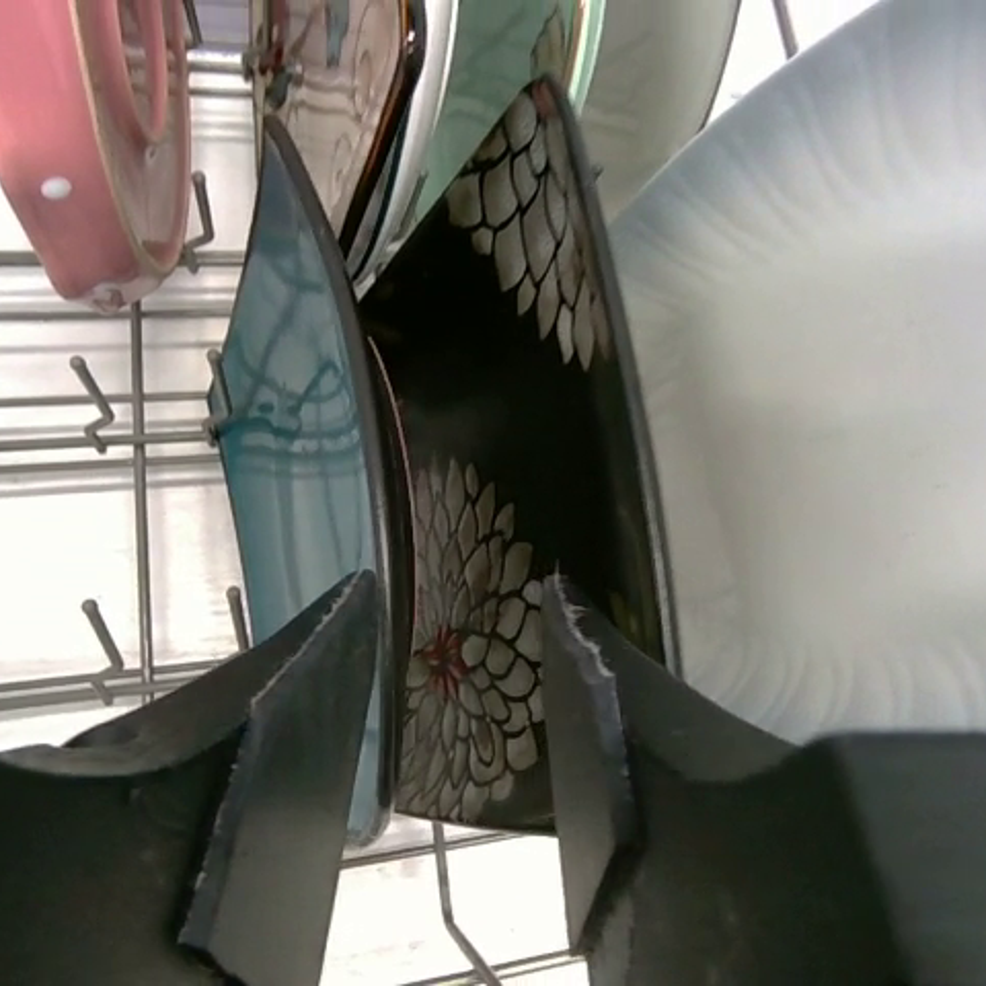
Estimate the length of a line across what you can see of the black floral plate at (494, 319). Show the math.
Actual size ≈ 19.5 cm
Edges: (492, 132), (542, 828)
Size in pixels = √((542 − 492)² + (828 − 132)²) = 698 px
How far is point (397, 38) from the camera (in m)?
0.171
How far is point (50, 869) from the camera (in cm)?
4.4
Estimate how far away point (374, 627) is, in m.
0.139
